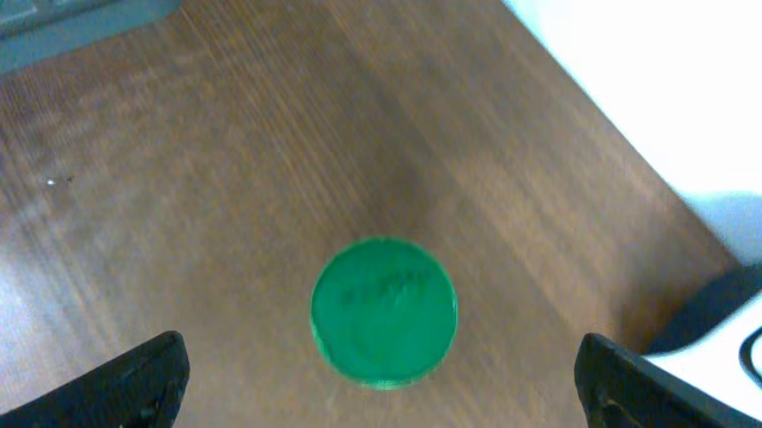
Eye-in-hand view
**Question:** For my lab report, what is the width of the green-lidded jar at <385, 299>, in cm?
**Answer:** 6.5cm

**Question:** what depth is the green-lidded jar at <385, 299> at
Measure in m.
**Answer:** 0.172m

